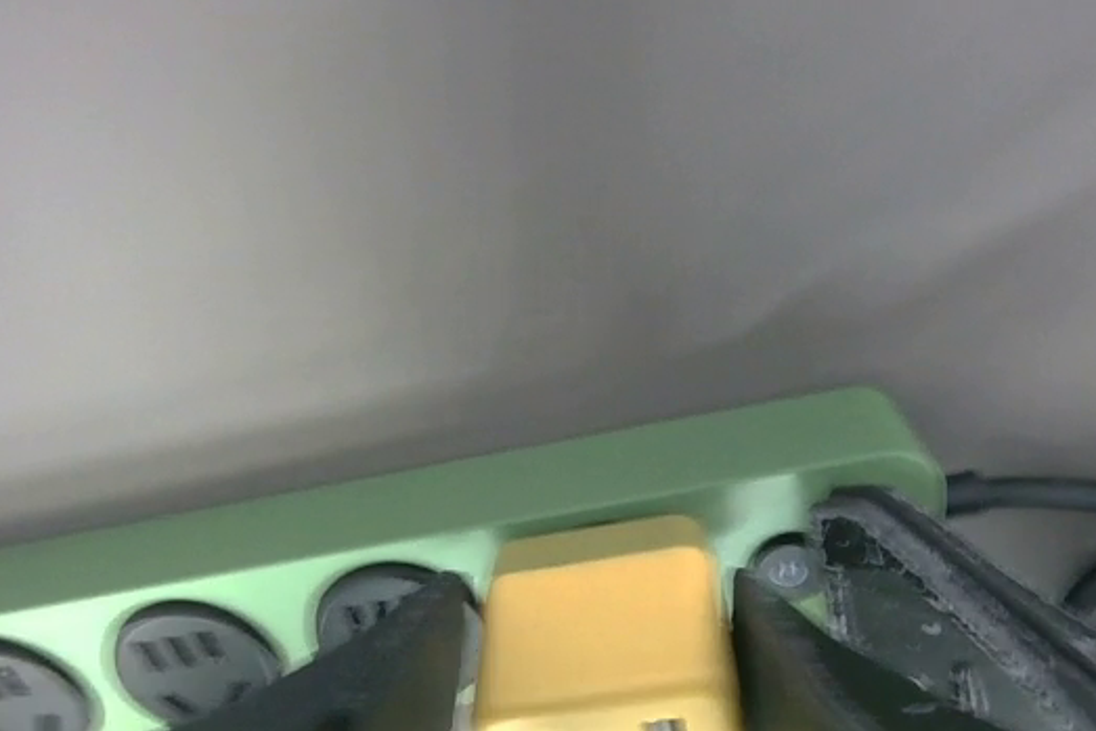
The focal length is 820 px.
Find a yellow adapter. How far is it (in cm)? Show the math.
Position in the image: (608, 681)
Edges: (479, 684), (728, 650)
Size in pixels = √((728 − 479)² + (684 − 650)²) = 251 px
True size ≈ 3.9 cm
Distance = focal length × true size ÷ size in pixels = 820 × 3.9 ÷ 251 = 12.7 cm
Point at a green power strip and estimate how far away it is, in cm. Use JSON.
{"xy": [749, 468], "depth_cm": 15.7}
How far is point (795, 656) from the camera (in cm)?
10.2
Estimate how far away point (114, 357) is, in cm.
17.1
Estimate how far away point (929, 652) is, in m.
0.14
